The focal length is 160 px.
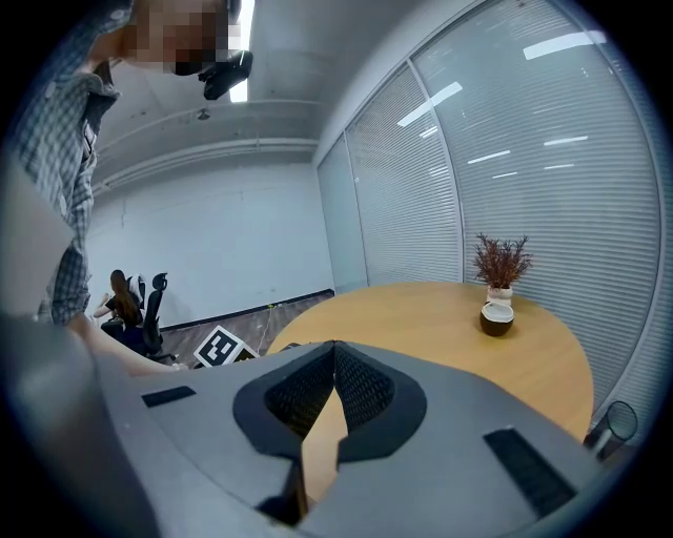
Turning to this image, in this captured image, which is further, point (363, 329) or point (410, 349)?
point (363, 329)

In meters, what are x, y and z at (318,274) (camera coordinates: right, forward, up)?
(-0.335, 2.770, -0.167)

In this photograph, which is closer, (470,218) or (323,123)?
(470,218)

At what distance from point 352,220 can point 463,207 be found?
1.23 metres

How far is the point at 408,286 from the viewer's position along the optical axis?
32.42 inches

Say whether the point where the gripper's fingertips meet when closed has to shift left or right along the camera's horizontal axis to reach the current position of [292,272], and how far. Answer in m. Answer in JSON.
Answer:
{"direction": "left", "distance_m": 0.747}

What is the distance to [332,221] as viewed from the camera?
2310 mm

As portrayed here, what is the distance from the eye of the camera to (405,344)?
1.284ft

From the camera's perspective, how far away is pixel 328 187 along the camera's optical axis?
2.21m

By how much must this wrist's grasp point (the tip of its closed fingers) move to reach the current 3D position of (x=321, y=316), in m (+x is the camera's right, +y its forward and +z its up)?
(-0.060, 0.538, -0.164)

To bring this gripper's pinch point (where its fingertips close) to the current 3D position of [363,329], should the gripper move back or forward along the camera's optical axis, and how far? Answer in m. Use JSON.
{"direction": "forward", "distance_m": 0.397}

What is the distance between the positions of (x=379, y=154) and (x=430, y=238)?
845mm

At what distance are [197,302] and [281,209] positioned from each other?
2.17 metres

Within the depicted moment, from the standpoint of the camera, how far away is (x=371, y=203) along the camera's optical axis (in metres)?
1.44

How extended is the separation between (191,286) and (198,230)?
94.3 centimetres

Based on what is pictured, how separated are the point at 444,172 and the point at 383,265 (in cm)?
92.7

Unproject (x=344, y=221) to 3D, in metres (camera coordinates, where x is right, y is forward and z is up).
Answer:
(0.093, 1.982, 0.566)

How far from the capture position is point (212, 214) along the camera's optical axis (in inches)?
83.14

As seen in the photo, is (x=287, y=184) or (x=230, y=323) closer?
(x=230, y=323)

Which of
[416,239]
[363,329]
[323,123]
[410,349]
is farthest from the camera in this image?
[323,123]

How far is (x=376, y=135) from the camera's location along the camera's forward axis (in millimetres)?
1126

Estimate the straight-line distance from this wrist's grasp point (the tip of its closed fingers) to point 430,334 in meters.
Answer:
0.43

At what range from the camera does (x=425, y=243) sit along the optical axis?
1.01 meters

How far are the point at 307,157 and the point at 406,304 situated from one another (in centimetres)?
289.1

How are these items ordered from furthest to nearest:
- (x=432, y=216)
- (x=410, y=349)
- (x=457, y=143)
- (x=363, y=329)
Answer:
1. (x=432, y=216)
2. (x=457, y=143)
3. (x=363, y=329)
4. (x=410, y=349)

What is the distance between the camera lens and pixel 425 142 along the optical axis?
2.586 feet

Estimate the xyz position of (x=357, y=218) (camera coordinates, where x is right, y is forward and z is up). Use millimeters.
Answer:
(221, 1711, 526)
